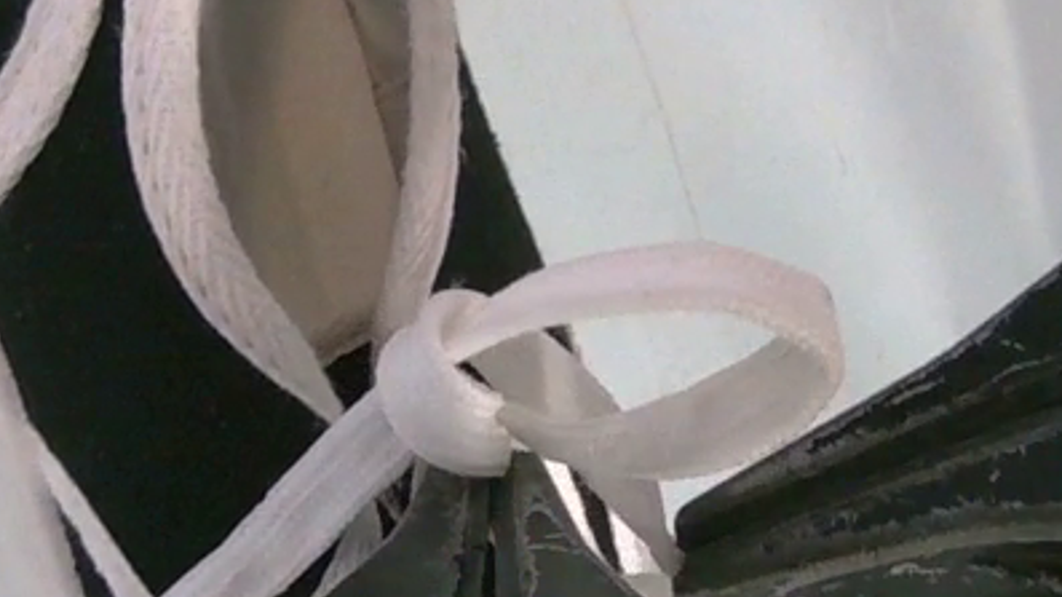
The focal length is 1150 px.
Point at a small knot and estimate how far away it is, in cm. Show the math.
Position in the image: (434, 400)
Opposite edges: (422, 307), (456, 472)
Apparent size = sqrt((456 - 422)^2 + (472 - 307)^2) = 168 px
True size ≈ 1.8 cm
Distance from the camera = focal length * true size / apparent size = 1150 * 1.8 / 168 = 12.3 cm
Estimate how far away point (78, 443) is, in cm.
13.1
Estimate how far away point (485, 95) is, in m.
0.240
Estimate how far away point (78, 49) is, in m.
0.116
